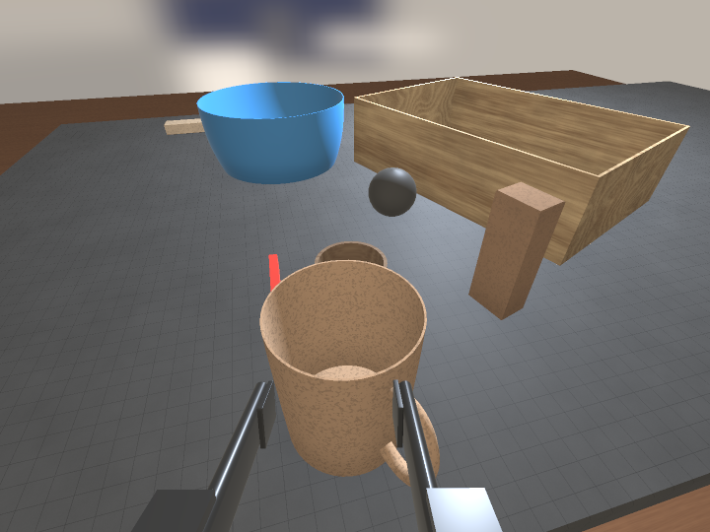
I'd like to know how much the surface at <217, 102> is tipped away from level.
88°

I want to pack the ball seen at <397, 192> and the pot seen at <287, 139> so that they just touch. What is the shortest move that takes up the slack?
5.0 inches

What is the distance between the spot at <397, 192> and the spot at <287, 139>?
7.7 inches

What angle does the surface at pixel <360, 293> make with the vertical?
1°

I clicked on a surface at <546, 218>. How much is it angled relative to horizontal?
90°

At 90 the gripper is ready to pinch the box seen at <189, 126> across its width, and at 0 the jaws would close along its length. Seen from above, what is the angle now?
14°

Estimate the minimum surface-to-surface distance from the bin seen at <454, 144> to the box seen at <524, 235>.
3.7 inches

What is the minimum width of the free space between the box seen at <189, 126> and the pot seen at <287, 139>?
4.8 inches

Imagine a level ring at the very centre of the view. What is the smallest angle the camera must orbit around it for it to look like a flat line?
38°

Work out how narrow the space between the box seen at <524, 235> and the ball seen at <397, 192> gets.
5.9 inches

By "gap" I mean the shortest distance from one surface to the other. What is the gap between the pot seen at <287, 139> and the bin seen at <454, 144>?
0.7 inches

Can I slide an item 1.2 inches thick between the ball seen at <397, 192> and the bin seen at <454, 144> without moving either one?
yes

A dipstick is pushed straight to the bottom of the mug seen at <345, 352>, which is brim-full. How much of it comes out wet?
4.4 inches

